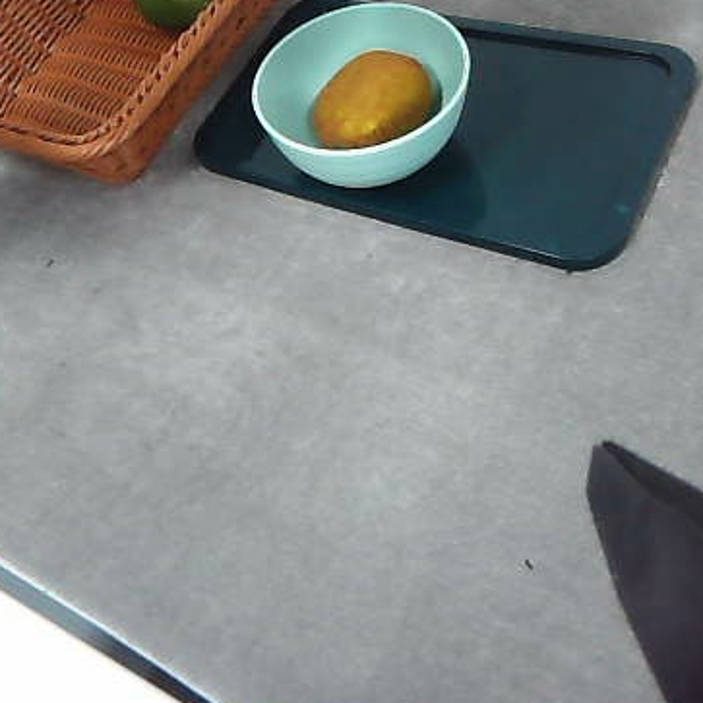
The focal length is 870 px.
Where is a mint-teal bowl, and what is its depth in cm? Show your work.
Location: (310, 57)
Endpoints: (281, 150), (458, 32)
Size in the image = √((458 - 281)² + (150 - 32)²) = 213 px
Real size ≈ 11.9 cm
Depth = focal length · real size / size in the image = 870 · 11.9 / 213 = 48.6 cm
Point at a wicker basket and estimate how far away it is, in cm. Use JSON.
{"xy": [51, 70], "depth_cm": 64.1}
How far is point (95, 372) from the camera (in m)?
0.478
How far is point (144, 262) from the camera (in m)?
0.518
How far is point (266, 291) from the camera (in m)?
0.482
